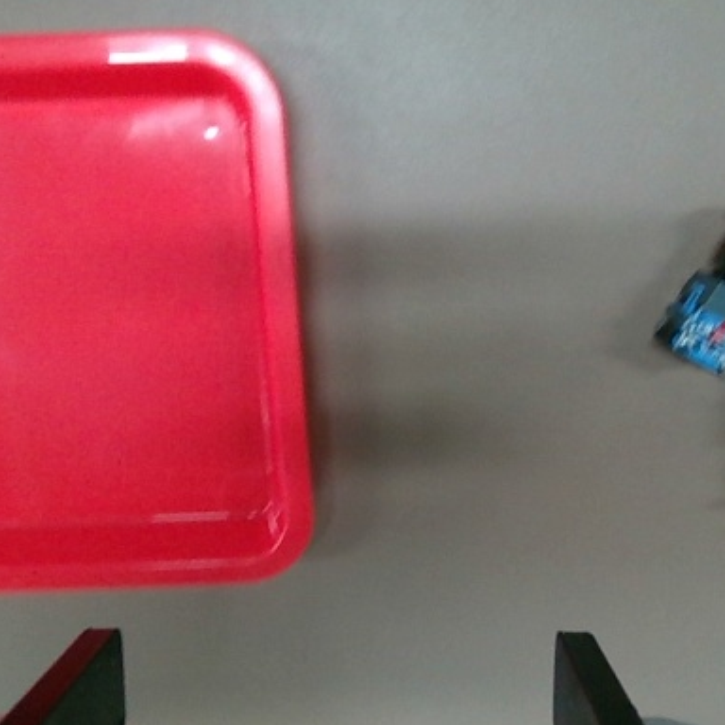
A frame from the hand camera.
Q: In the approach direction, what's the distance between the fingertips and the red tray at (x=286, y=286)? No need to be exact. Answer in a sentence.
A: Measured along the approach axis, the fingertips are short of the red tray by 0.18 metres.
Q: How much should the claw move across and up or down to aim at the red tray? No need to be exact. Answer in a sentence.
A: Relative to where the gripper currently aims, the red tray lies 0.04 metres left and 0.09 metres up.
